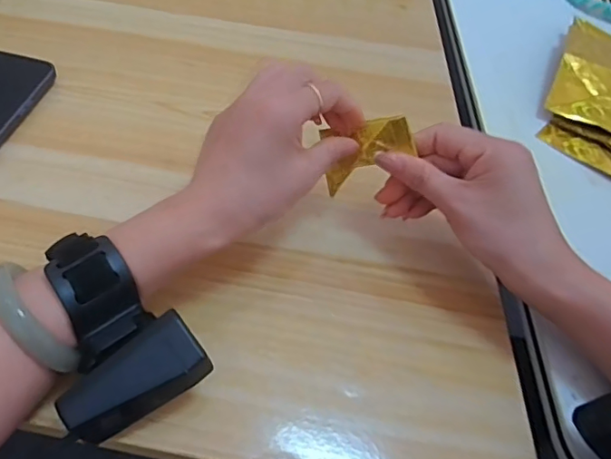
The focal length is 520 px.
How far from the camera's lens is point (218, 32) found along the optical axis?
47.8cm

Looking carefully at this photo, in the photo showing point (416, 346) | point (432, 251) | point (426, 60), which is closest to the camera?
point (416, 346)

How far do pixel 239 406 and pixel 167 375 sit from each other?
5.3 cm

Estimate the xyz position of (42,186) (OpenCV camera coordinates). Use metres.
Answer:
(-0.185, -0.029, 0.338)

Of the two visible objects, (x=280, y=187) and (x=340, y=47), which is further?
(x=340, y=47)

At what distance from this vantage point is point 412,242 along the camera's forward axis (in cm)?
37.2

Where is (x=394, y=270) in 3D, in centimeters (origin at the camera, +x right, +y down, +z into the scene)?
(5.5, 2.5, 35.8)

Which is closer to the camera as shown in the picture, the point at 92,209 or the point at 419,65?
the point at 92,209

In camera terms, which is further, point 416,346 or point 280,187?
point 416,346

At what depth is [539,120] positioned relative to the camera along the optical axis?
0.470 meters

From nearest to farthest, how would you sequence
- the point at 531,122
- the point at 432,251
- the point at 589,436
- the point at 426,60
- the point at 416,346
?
the point at 589,436, the point at 416,346, the point at 432,251, the point at 531,122, the point at 426,60

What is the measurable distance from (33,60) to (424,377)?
14.86 inches

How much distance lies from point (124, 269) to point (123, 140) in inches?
6.34

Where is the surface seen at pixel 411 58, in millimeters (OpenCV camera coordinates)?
(102, -170, 512)

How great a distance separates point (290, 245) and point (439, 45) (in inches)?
12.27

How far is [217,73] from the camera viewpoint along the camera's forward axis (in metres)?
0.439

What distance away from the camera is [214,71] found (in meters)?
0.441

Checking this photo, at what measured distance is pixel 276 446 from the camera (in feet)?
0.923

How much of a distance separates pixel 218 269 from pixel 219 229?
0.060 m

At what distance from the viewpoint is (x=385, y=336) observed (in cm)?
32.9

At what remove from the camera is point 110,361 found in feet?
0.812

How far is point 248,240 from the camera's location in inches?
13.69

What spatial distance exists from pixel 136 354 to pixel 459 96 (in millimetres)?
375
